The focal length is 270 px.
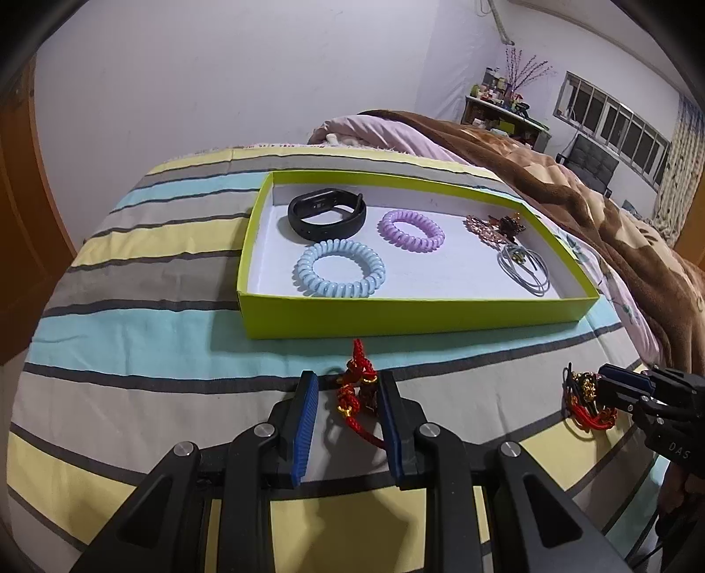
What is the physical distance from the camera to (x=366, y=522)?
88 millimetres

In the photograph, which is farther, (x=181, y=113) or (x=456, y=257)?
(x=181, y=113)

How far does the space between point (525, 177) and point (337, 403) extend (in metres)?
0.734

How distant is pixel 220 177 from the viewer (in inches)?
10.32

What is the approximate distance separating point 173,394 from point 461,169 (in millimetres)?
470

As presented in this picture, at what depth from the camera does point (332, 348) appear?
14.2 centimetres

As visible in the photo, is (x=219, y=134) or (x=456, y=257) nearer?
(x=456, y=257)

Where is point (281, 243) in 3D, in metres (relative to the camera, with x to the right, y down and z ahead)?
(-0.050, -0.048, 0.191)

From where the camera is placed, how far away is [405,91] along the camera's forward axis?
1.302m

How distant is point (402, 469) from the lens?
65 mm

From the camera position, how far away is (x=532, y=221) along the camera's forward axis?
24.2cm

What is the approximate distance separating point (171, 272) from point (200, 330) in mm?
61

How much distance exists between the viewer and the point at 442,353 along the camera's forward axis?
0.490ft

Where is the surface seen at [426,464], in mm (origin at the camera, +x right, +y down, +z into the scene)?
(22, 46, 67)

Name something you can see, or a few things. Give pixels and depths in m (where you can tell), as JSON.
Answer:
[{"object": "red knotted cord charm", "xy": [359, 392]}, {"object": "brown blanket", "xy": [595, 199]}, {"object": "blue coil tie", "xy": [339, 269]}, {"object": "black band", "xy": [328, 214]}, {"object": "purple coil tie", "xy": [412, 232]}, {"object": "green tray", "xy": [396, 315], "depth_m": 0.134}]

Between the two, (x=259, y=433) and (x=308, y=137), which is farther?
(x=308, y=137)

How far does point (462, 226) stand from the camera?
245 mm

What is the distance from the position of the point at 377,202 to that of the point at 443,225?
0.220 feet
